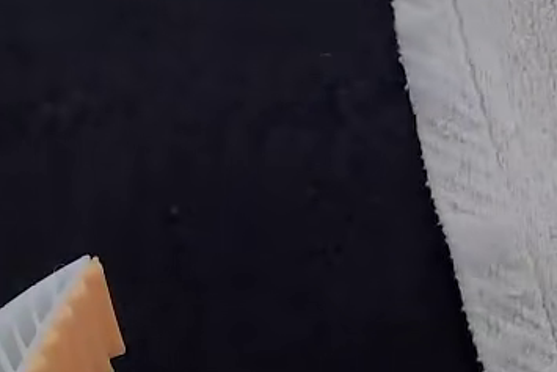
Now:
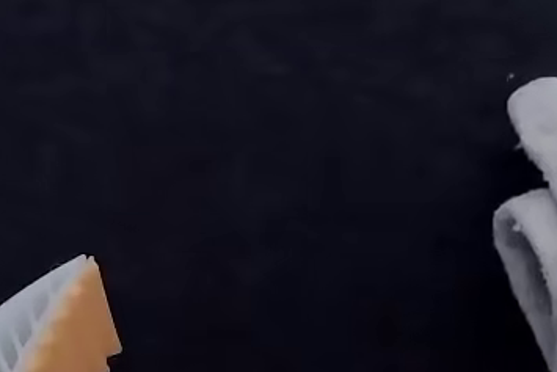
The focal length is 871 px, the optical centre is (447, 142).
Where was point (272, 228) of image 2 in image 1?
out of view
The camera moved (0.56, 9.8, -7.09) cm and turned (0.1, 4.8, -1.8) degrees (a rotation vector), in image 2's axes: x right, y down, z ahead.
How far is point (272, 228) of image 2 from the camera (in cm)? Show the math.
Same point in image 1: out of view, so can't triangulate
Depth by eye ≈ 18.8 cm
